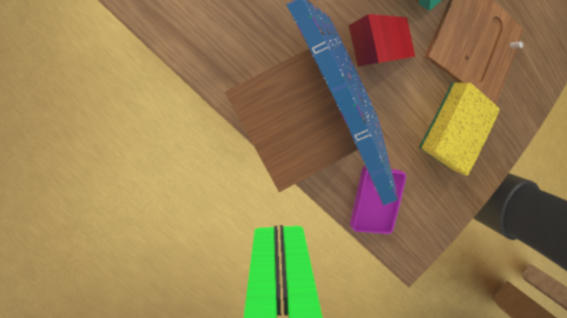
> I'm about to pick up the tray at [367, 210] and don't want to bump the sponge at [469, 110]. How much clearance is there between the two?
3.6 cm
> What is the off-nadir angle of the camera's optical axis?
13°
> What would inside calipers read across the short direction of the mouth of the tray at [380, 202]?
4.8 cm
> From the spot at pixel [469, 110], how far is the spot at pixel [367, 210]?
16.5 cm
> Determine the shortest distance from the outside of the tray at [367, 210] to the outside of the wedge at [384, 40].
11.0 cm
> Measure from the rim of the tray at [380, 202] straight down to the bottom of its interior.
1.1 cm
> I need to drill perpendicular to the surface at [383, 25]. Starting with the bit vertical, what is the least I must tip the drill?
39°
